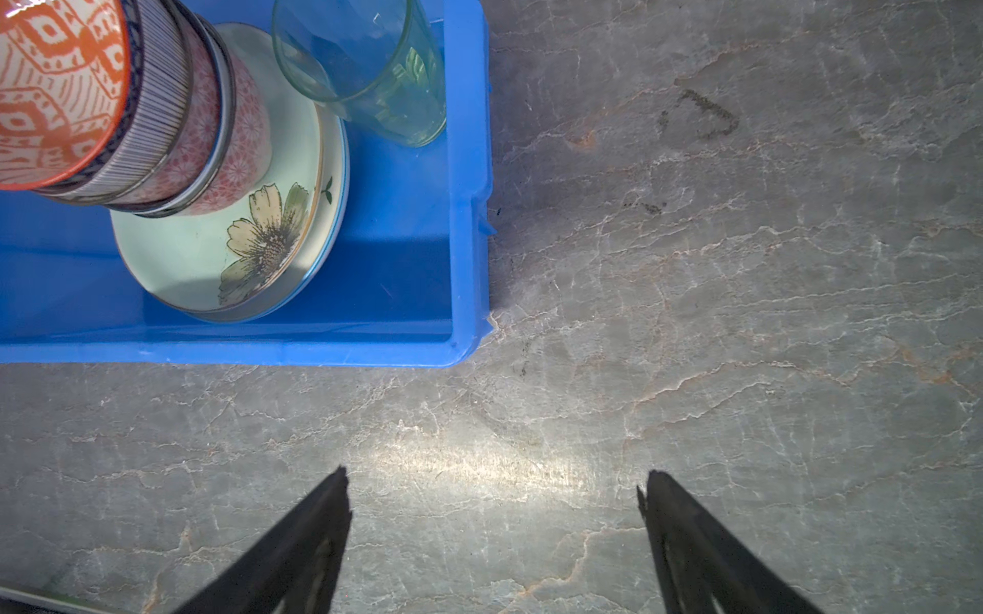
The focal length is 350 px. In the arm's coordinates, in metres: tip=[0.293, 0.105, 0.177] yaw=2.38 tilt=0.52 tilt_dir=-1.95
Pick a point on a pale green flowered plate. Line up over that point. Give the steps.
Pale green flowered plate: at (227, 263)
Going straight down, the gripper lands at: (540, 371)
Offset right in the image ≈ -0.234 m
Offset up in the image ≈ 0.078 m
Image right, in the arm's axes = (cos(yaw), sin(yaw)) = (cos(2.38), sin(2.38)) = (-0.724, 0.690)
Image up, in the arm's axes = (-sin(yaw), cos(yaw)) = (-0.690, -0.724)
Move = offset right × image right + offset up × image up = -0.234 × (-0.724, 0.690) + 0.078 × (-0.690, -0.724) = (0.116, -0.218) m
New position = tip + move = (0.293, 0.105) + (0.116, -0.218) = (0.409, -0.113) m
Distance to move = √(0.116² + (-0.218)²) = 0.247 m
Lined up before moving (within 0.02 m)? 0.247 ≥ 0.02, so no
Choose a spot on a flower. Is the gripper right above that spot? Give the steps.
Flower: at (264, 237)
Going straight down, the gripper lands at: (540, 371)
Offset right in the image ≈ -0.201 m
Offset up in the image ≈ 0.095 m
Image right, in the arm's axes = (cos(yaw), sin(yaw)) = (cos(2.38), sin(2.38)) = (-0.724, 0.690)
Image up, in the arm's axes = (-sin(yaw), cos(yaw)) = (-0.690, -0.724)
Move = offset right × image right + offset up × image up = -0.201 × (-0.724, 0.690) + 0.095 × (-0.690, -0.724) = (0.080, -0.207) m
New position = tip + move = (0.293, 0.105) + (0.080, -0.207) = (0.373, -0.102) m
Distance to move = √(0.080² + (-0.207)²) = 0.222 m
Lined up (within 0.02 m)? 0.222 ≥ 0.02, so no
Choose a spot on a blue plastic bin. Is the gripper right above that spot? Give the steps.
Blue plastic bin: at (394, 303)
Going straight down, the gripper lands at: (540, 371)
Offset right in the image ≈ -0.113 m
Offset up in the image ≈ 0.048 m
Image right, in the arm's axes = (cos(yaw), sin(yaw)) = (cos(2.38), sin(2.38)) = (-0.724, 0.690)
Image up, in the arm's axes = (-sin(yaw), cos(yaw)) = (-0.690, -0.724)
Move = offset right × image right + offset up × image up = -0.113 × (-0.724, 0.690) + 0.048 × (-0.690, -0.724) = (0.049, -0.113) m
New position = tip + move = (0.293, 0.105) + (0.049, -0.113) = (0.342, -0.008) m
Distance to move = √(0.049² + (-0.113)²) = 0.123 m
Lined up (within 0.02 m)? 0.123 ≥ 0.02, so no
